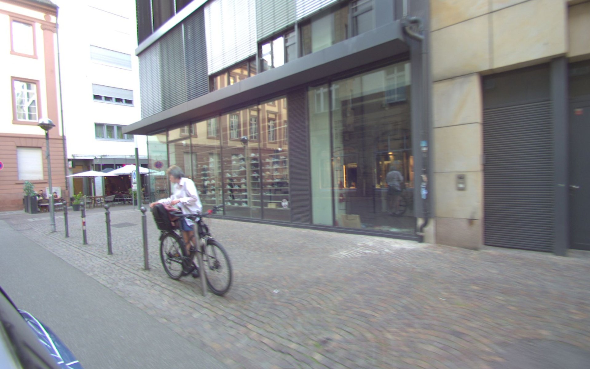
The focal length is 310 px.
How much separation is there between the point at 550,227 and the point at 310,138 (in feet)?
17.1

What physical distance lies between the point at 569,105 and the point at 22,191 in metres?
26.7

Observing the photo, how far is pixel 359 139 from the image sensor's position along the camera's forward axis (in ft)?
59.9

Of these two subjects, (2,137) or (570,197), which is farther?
(2,137)

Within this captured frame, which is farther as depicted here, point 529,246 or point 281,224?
point 281,224

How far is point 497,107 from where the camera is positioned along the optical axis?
215 inches

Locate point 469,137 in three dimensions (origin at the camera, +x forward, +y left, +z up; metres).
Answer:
(5.52, -3.22, 0.81)

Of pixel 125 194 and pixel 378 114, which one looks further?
pixel 125 194

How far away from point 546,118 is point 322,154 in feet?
15.2

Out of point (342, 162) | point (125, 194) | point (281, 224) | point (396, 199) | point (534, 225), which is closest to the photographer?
point (534, 225)

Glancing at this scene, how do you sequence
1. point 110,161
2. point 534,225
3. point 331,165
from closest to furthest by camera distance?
1. point 534,225
2. point 331,165
3. point 110,161

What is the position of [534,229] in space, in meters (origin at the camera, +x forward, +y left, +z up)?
(5.23, -4.16, -0.77)

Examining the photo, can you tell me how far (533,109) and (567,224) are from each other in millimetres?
1878

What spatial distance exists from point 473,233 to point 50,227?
46.9 ft

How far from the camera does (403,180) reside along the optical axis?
1131 cm

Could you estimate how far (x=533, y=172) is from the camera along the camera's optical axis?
5.19m

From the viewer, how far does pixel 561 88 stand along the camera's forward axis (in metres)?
4.78

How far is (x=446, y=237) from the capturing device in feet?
19.3

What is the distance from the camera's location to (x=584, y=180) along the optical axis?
503 centimetres

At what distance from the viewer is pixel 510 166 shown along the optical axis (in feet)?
17.8

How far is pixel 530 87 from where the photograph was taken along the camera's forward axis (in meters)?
5.25

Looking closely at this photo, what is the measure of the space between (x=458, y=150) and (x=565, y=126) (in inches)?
59.6

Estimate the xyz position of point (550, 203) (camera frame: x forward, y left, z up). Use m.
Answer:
(5.07, -4.30, -0.33)
